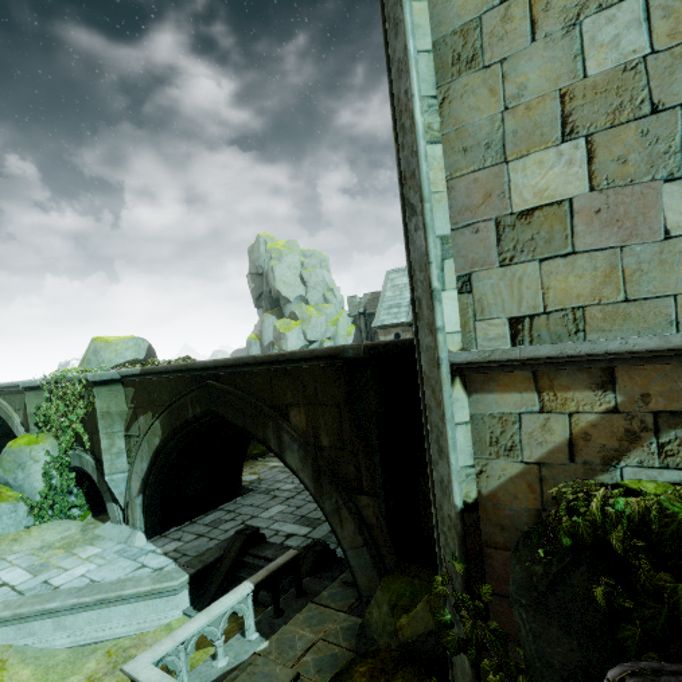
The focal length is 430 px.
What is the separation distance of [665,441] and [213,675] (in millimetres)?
7070

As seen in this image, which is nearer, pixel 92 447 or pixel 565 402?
pixel 565 402

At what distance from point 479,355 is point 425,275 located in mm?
964

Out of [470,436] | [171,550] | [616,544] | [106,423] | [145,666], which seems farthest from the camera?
[106,423]

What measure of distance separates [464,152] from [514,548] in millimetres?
3649

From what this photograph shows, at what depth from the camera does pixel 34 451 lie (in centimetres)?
1368

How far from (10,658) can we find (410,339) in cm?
1061

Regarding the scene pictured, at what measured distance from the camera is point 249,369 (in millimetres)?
9272

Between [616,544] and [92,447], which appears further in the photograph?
[92,447]

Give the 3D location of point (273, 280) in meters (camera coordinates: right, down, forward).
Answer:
(-8.15, -7.00, 50.76)

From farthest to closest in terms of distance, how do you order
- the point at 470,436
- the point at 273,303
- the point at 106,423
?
the point at 273,303 → the point at 106,423 → the point at 470,436

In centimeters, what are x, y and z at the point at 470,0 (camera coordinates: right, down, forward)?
(116, -311, 421)

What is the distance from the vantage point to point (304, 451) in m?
8.51

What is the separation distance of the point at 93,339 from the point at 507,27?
805 inches

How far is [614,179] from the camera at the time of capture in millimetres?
3679

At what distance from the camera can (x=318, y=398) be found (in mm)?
8417

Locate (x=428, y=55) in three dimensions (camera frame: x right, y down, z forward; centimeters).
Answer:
(83, -276, 440)

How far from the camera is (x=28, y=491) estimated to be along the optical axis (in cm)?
1343

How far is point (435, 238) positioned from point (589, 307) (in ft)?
4.81

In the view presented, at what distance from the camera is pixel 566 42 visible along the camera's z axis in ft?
12.5

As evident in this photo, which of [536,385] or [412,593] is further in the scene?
[412,593]

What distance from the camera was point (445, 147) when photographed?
4381 mm

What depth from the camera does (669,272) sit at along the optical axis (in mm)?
3514
